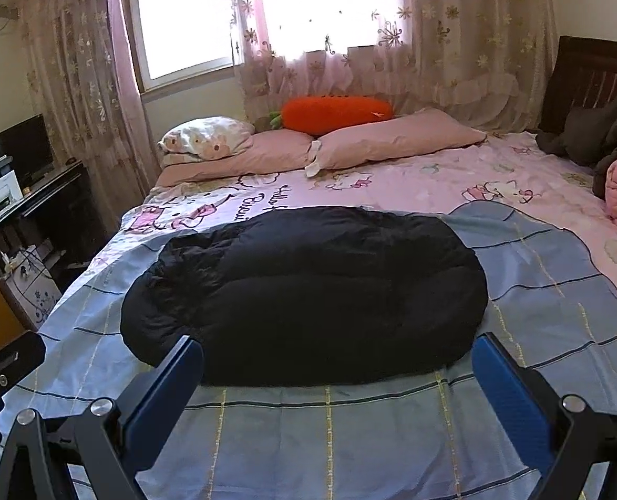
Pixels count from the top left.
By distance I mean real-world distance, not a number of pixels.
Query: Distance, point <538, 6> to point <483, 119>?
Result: 75.7 centimetres
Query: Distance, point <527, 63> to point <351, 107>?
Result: 96.5 centimetres
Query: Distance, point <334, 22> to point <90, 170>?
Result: 149.6 centimetres
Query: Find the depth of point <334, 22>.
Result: 117.9 centimetres
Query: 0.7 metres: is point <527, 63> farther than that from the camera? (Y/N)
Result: Y
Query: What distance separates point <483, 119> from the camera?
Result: 132.5 centimetres
